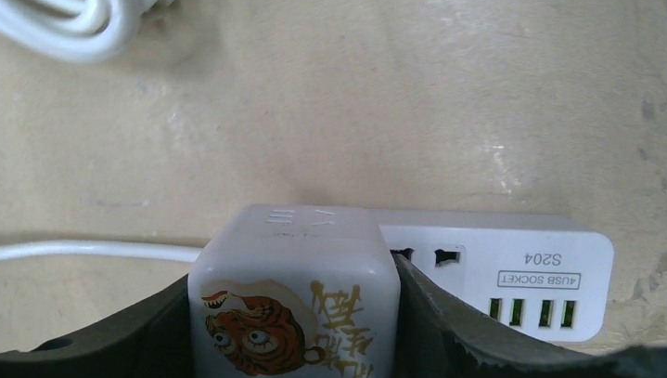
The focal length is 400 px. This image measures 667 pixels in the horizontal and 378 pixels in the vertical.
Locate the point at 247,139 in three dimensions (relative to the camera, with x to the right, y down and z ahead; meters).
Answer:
(-0.041, -0.023, 0.187)

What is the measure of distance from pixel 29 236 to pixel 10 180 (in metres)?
0.029

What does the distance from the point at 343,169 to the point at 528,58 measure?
0.317 feet

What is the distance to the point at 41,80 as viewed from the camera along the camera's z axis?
18.4 centimetres

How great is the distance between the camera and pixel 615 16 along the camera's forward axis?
177 millimetres

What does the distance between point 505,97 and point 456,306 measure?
0.403ft

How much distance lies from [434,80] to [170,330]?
148mm

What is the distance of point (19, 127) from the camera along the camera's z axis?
7.39 inches

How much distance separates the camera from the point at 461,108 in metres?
0.184

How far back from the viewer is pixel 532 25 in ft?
0.584

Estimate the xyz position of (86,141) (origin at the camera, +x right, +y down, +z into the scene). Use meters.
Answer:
(-0.118, -0.023, 0.188)

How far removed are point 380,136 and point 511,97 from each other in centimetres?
6.2

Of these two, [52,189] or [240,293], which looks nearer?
[240,293]

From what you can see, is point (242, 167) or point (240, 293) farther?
point (242, 167)

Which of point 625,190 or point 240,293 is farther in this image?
point 625,190

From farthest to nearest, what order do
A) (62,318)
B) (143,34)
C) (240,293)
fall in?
(62,318)
(143,34)
(240,293)

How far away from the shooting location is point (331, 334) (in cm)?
10.2

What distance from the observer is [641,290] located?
19.6 centimetres

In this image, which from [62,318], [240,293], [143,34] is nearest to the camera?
[240,293]

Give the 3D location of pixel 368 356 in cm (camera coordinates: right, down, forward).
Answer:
(0.9, 4.4, 10.4)

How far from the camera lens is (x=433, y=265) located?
16.5 centimetres

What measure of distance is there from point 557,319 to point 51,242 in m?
0.239

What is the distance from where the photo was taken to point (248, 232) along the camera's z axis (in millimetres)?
114
